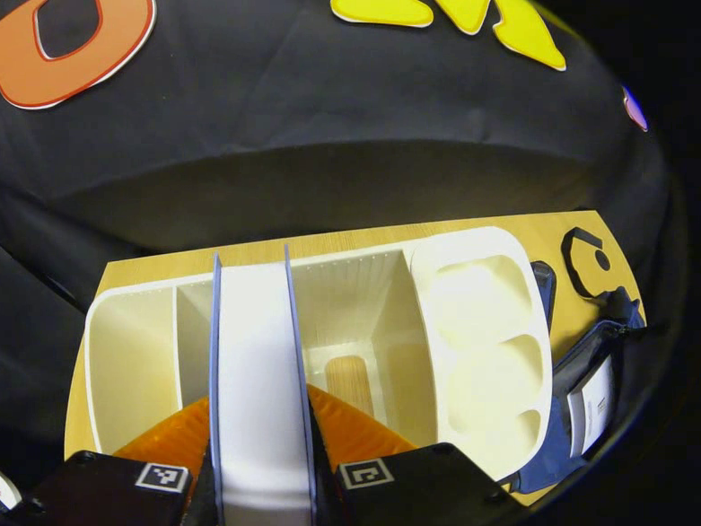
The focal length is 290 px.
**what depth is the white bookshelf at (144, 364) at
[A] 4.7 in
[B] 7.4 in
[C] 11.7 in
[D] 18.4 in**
[B]

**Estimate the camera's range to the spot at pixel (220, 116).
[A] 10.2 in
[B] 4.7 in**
[A]

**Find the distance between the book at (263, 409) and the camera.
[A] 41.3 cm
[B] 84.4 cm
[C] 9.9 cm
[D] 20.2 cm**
[C]

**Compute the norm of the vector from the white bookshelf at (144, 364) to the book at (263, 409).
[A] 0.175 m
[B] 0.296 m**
[A]

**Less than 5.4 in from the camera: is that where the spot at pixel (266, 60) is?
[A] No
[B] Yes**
[A]

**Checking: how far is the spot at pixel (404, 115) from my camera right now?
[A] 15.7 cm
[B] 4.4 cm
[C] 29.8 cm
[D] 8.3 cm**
[C]

